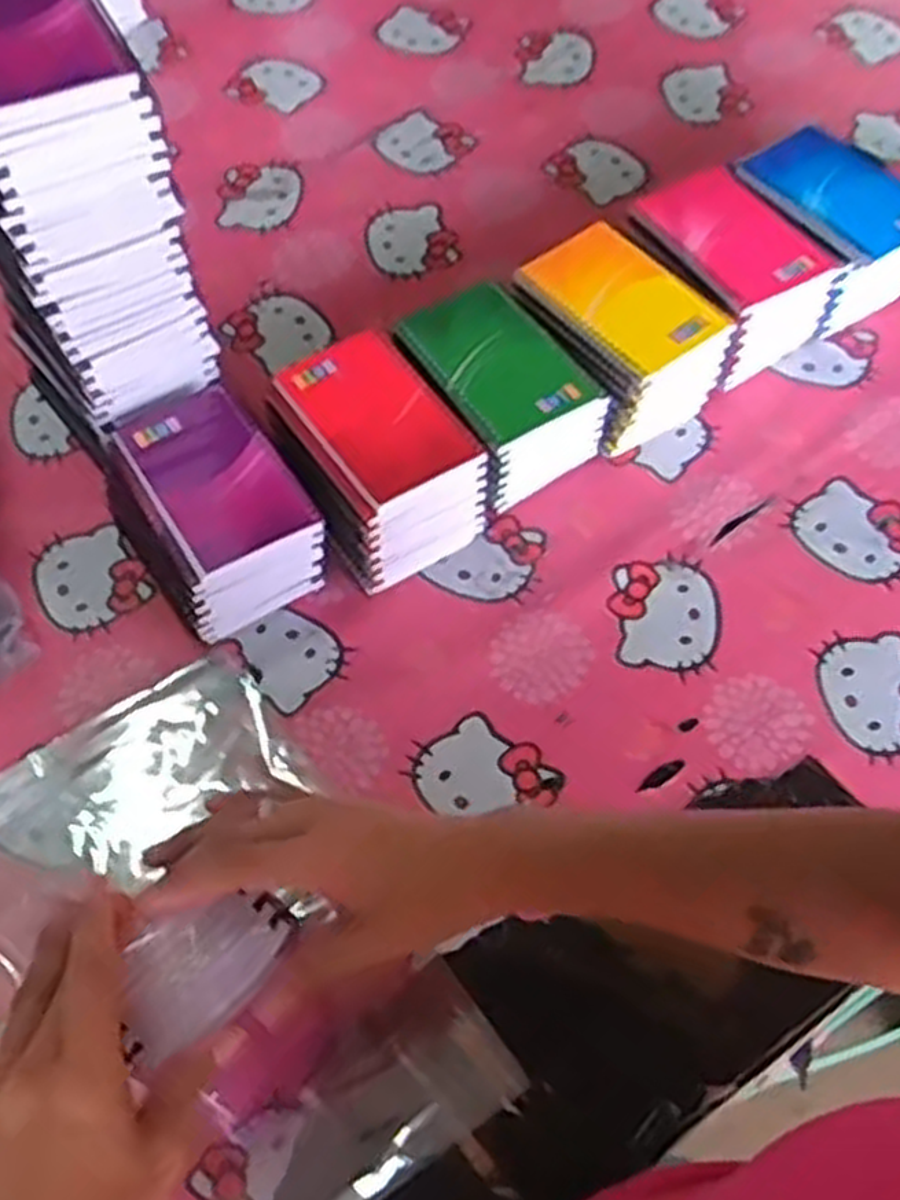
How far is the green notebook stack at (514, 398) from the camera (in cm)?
74.2
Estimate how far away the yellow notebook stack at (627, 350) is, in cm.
76.6
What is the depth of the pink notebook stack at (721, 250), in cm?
79.2
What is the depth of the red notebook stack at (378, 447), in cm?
71.1
